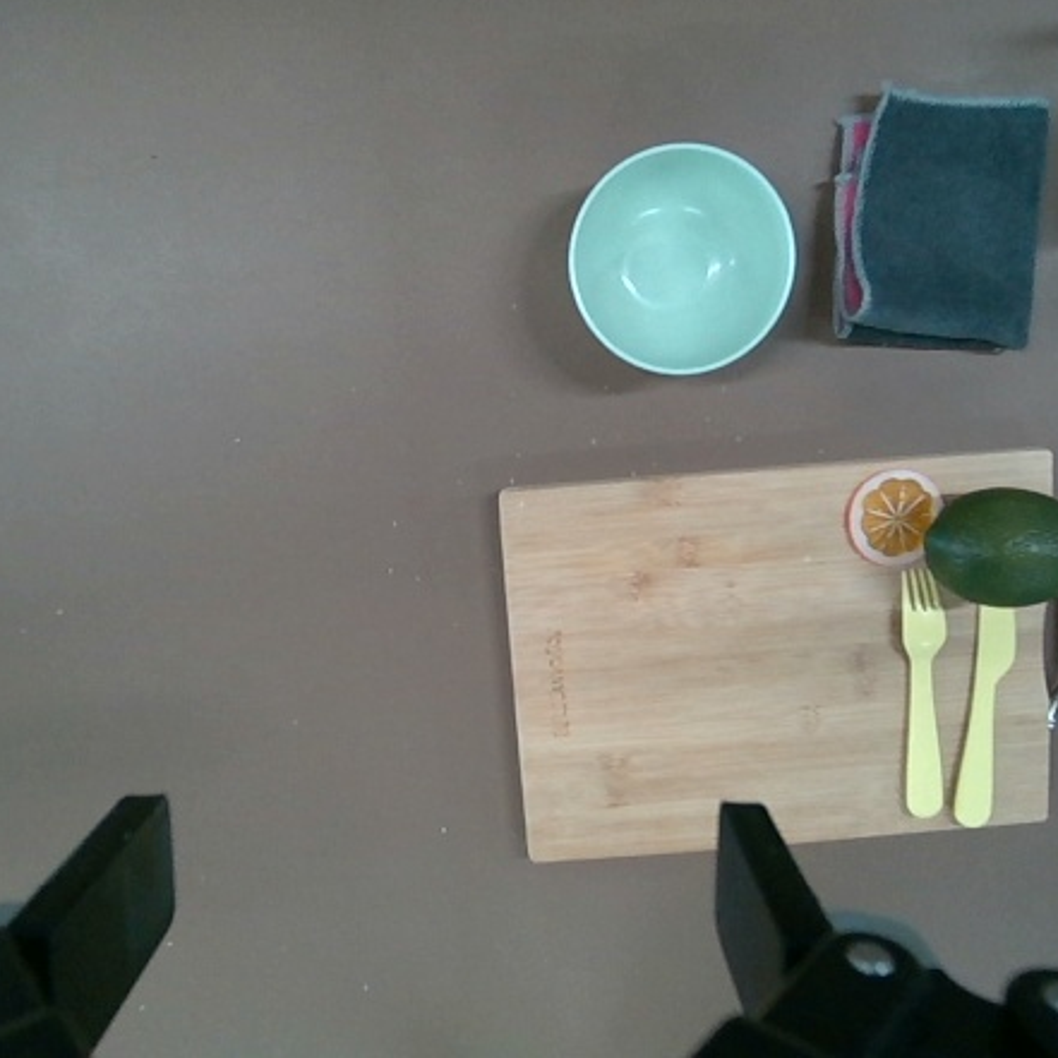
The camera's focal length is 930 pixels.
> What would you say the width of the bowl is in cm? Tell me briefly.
Close to 11.9 cm.
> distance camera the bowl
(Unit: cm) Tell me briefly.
It's roughly 52.4 cm from the lens.
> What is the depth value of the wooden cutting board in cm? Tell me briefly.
56.1 cm from the camera.
